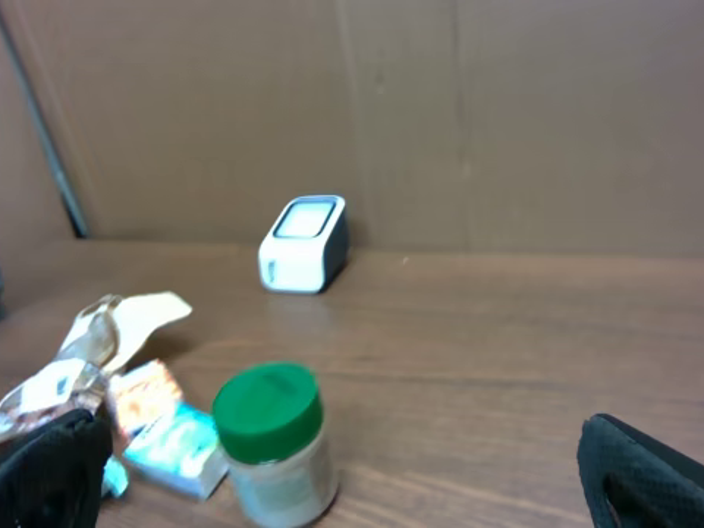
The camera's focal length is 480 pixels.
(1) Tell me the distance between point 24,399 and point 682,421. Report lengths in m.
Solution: about 0.508 m
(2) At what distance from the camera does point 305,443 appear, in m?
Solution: about 0.274 m
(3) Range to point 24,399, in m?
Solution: about 0.394 m
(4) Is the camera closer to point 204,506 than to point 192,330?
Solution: yes
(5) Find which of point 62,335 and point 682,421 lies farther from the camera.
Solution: point 62,335
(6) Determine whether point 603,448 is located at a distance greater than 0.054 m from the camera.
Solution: yes
